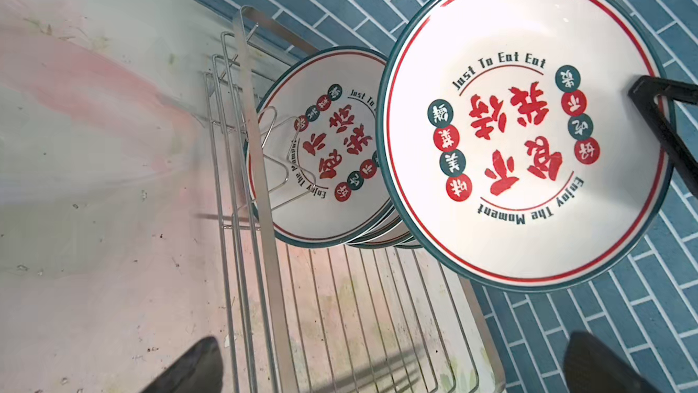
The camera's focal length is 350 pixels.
<question>In camera depth, does carrying the plate at 527,176 to the dish rack at 359,342 take it farther from the lens or closer to the lens?</question>
<answer>farther</answer>
<question>hey, in this photo is the dish rack at 359,342 on the left or right side of the plate at 527,176?</question>
<answer>left</answer>
<question>In the photo, compared with the dish rack at 359,342, is the plate at 527,176 down or up?</question>
<answer>up</answer>
